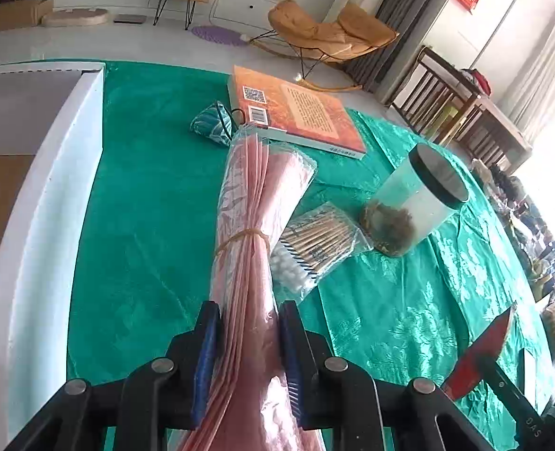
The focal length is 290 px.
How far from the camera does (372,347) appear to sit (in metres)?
0.250

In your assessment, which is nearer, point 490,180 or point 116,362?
point 116,362

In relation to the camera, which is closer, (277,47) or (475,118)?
(277,47)

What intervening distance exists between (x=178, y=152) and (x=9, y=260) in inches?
9.28

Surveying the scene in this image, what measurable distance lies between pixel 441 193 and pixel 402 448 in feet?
0.875

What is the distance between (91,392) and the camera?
0.182 ft

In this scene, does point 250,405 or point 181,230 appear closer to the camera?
point 250,405

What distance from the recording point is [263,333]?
0.105 meters

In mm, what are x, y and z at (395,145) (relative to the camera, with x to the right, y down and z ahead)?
(247, -166, 554)

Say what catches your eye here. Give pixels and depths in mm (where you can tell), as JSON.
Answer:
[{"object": "open white box", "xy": [53, 204], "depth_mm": 121}, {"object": "orange book", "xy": [295, 109], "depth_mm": 406}, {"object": "small teal pouch", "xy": [212, 126], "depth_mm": 317}, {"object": "black-lidded clear jar", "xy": [413, 204]}]

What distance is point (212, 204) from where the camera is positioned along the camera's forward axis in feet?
0.900

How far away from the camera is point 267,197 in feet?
0.472

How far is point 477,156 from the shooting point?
8.926 ft

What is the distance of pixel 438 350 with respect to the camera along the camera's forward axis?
0.922ft

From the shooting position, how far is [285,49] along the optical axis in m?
2.084

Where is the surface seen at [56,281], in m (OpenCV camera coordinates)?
(-0.125, 0.031, 0.129)

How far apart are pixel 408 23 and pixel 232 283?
8.882 feet

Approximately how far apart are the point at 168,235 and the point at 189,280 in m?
0.044
